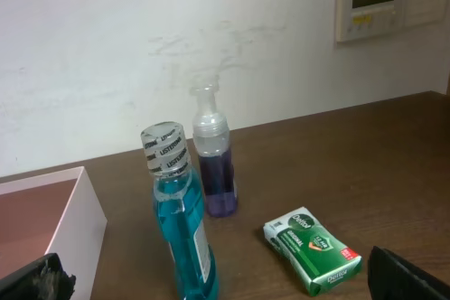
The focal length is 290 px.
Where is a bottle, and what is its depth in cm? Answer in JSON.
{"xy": [179, 202], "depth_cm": 21.2}
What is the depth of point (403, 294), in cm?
7.4
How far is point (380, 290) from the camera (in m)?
0.084
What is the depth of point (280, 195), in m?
0.406
